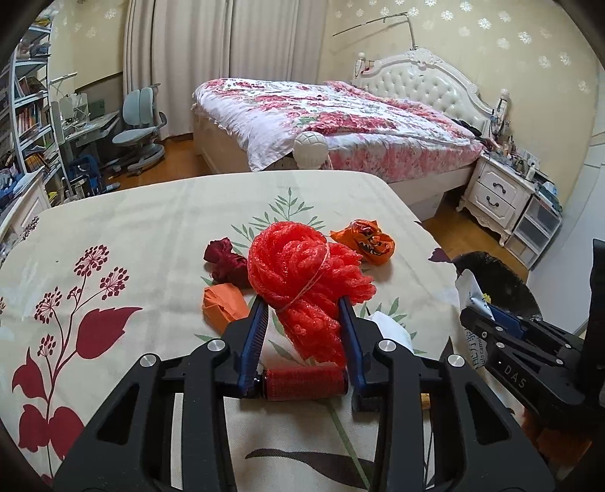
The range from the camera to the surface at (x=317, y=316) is ten centimetres.
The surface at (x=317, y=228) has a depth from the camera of twenty-seven centimetres.
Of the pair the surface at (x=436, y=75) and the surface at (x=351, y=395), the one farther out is the surface at (x=436, y=75).
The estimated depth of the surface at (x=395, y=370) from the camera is six centimetres.
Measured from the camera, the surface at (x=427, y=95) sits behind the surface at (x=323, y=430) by one hundred sixty-two centimetres.
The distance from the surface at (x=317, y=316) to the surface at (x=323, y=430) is nine centimetres.
